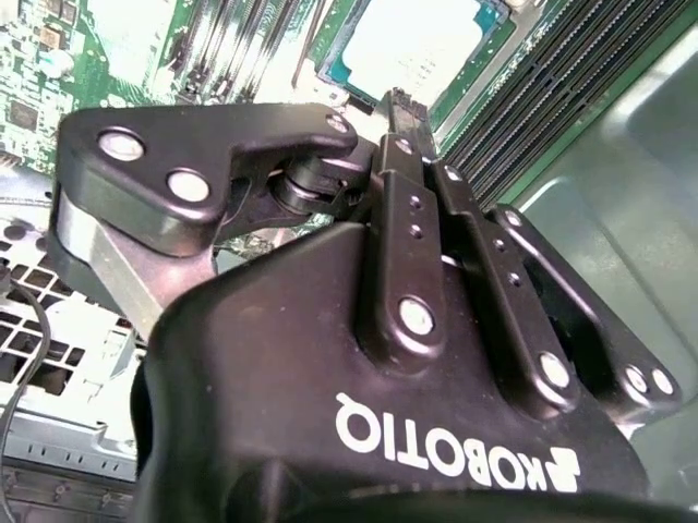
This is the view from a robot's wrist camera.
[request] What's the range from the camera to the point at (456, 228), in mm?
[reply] 98mm
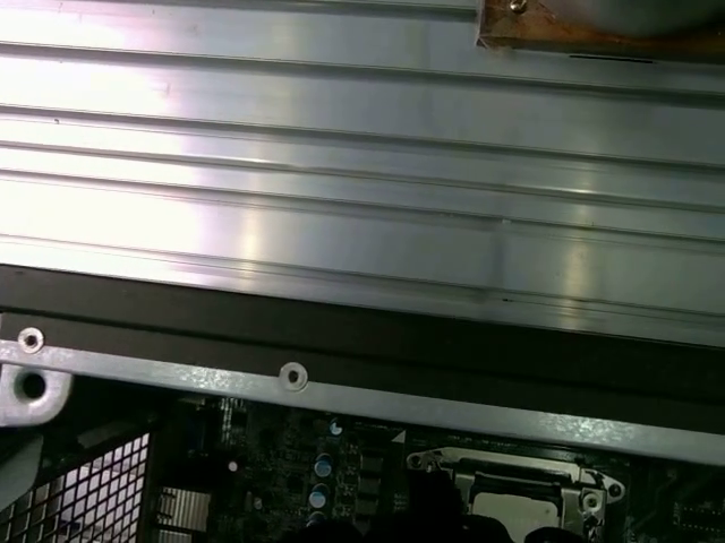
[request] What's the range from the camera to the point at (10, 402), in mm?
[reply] 85mm
